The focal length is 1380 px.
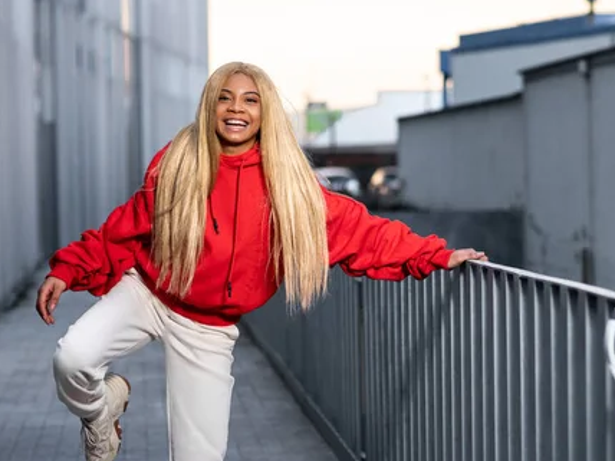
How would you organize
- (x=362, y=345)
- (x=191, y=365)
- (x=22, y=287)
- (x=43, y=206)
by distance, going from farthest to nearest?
(x=43, y=206), (x=22, y=287), (x=362, y=345), (x=191, y=365)

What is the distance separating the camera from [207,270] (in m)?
4.19

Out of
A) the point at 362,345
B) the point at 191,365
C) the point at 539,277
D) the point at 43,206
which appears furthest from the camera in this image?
the point at 43,206

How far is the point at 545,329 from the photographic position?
3599 millimetres

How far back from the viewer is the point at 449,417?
4.63 meters

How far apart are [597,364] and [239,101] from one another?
147 cm

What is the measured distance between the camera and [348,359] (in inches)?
258

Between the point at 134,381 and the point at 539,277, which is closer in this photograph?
the point at 539,277

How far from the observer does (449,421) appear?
462cm

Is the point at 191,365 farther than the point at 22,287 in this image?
No

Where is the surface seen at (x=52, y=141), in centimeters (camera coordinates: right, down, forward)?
(-416, -145, 2248)

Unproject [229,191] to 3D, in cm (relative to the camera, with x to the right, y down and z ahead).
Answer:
(-24, -12, 422)

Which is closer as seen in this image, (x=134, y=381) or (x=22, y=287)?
(x=134, y=381)

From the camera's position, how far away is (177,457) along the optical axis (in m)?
4.30

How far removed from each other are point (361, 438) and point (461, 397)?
172cm

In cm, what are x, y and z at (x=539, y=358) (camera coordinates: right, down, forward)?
(61, 34, 363)

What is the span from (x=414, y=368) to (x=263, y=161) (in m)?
1.30

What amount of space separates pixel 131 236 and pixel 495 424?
4.09 ft

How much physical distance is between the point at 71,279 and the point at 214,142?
0.60m

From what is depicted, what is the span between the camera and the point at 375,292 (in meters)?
5.83

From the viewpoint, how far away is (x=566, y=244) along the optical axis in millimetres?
15801

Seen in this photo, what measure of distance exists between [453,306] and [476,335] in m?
0.26

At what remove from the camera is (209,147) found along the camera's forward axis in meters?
4.19
